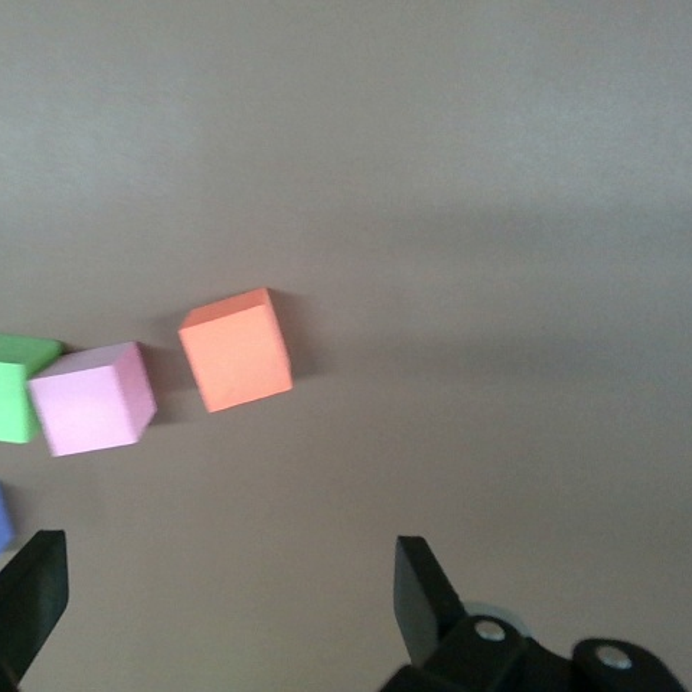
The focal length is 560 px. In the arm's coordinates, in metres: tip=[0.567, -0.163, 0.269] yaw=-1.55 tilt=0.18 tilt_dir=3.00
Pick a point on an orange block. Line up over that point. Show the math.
Orange block: at (231, 338)
Going straight down, the gripper lands at: (260, 359)
Offset right in the image ≈ -0.020 m
Offset up in the image ≈ 0.015 m
Image right, in the arm's axes = (cos(yaw), sin(yaw)) = (cos(-1.55), sin(-1.55)) = (0.021, -1.000)
Image up, in the arm's axes = (-sin(yaw), cos(yaw)) = (1.000, 0.021)
Move = offset right * image right + offset up * image up = -0.020 * (0.021, -1.000) + 0.015 * (1.000, 0.021) = (0.015, 0.020) m
Target = tip + move = (0.567, -0.163) + (0.015, 0.020) = (0.582, -0.143) m
Distance to move = sqrt(0.015^2 + 0.020^2) = 0.025 m
Lined up before moving (within 0.02 m)? 0.025 >= 0.02, so no
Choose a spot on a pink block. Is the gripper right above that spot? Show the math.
Pink block: at (94, 397)
Going straight down, the gripper lands at: (260, 359)
Offset right in the image ≈ -0.118 m
Offset up in the image ≈ -0.028 m
Image right, in the arm's axes = (cos(yaw), sin(yaw)) = (cos(-1.55), sin(-1.55)) = (0.021, -1.000)
Image up, in the arm's axes = (-sin(yaw), cos(yaw)) = (1.000, 0.021)
Move = offset right * image right + offset up * image up = -0.118 * (0.021, -1.000) + (-0.028) * (1.000, 0.021) = (-0.030, 0.117) m
Target = tip + move = (0.567, -0.163) + (-0.030, 0.117) = (0.537, -0.046) m
Distance to move = sqrt((-0.030)^2 + 0.117^2) = 0.121 m
Lined up (within 0.02 m)? 0.121 >= 0.02, so no
